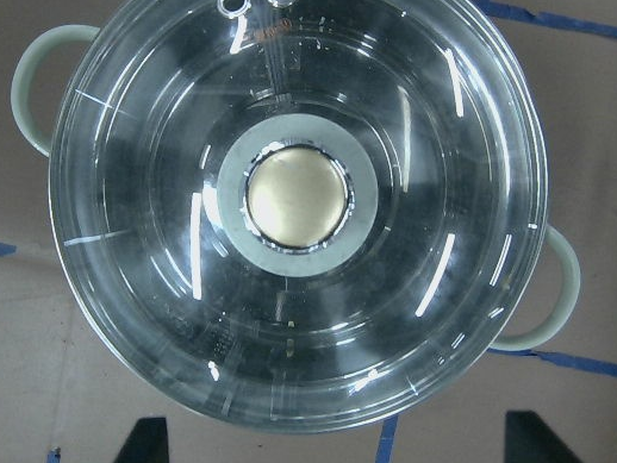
Pixel x=593, y=89 is it farther from camera than pixel x=51, y=36?
Yes
Tell me the distance from the viewpoint to pixel x=616, y=323. Give it in mm.
411
What is the direct line distance between pixel x=312, y=220 and pixel x=51, y=36? Give it in mm.
169
the depth at pixel x=312, y=220? Give it in mm.
210
Is pixel x=553, y=411 more remote from the camera than pixel x=88, y=216?
Yes
What's the distance to pixel x=400, y=129 from the camera position? Give it in mm.
332
Straight-line distance, pixel x=553, y=411 to pixel x=400, y=129? Give it in mm.
248
